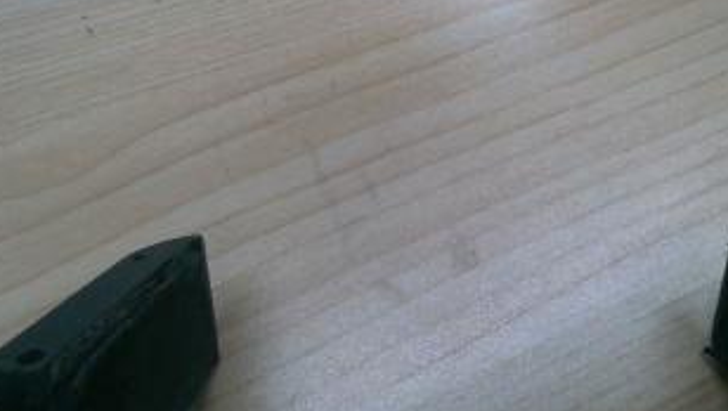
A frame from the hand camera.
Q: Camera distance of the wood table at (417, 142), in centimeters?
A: 11.7
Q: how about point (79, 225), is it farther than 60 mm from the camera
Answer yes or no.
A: Yes
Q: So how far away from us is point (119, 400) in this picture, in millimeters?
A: 65
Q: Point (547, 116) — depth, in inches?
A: 4.6
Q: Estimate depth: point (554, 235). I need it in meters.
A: 0.103
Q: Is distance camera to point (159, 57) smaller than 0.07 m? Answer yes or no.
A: No
